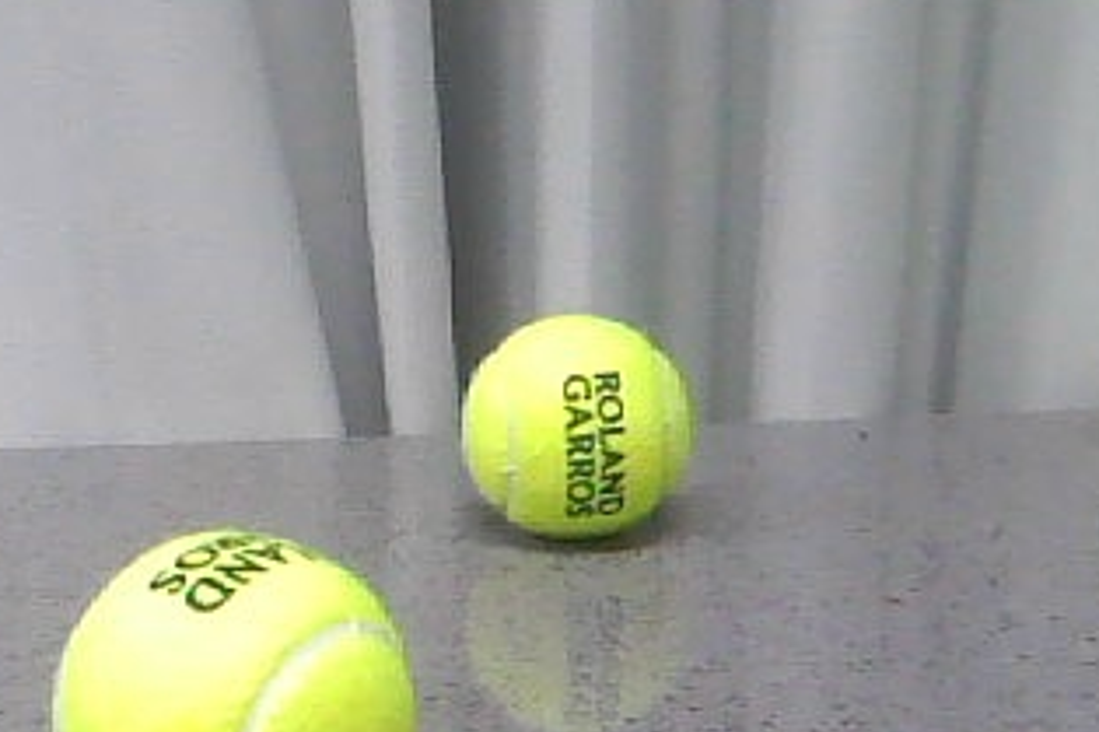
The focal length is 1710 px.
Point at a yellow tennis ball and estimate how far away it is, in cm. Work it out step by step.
Pixel: (236, 712)
Edge pixels: (54, 707), (414, 707)
Size in the image = 414 - 54 = 360 px
True size: about 6.7 cm
Depth = focal length * true size / size in the image = 1710 * 6.7 / 360 = 31.8 cm
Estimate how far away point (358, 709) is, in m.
0.313
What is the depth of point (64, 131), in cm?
62.2
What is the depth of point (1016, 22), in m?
0.620
